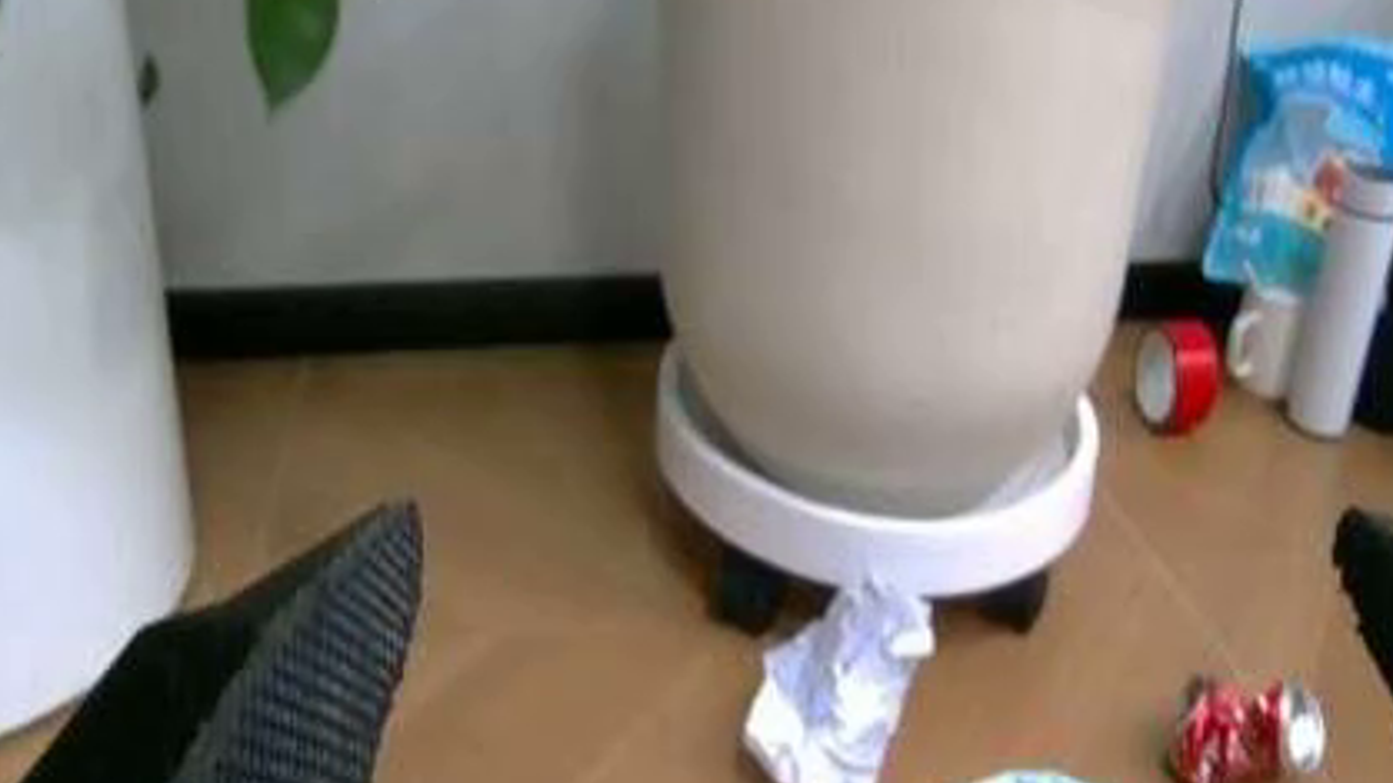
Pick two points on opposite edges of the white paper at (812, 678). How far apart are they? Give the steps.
Physical size ≈ 10.2 cm
Edges: (764, 659), (897, 713)
Size in pixels = sqrt((897 - 764)^2 + (713 - 659)^2) = 144 px
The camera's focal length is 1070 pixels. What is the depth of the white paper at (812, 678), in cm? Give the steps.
Distance = focal length * physical size / size in pixels = 1070 * 10.2 / 144 = 75.8 cm
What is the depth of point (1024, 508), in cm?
84.8
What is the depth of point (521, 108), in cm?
115.5
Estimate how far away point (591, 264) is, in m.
1.228
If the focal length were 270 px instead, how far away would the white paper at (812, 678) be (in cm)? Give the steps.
Distance = focal length * physical size / size in pixels = 270 * 10.2 / 144 = 19.1 cm
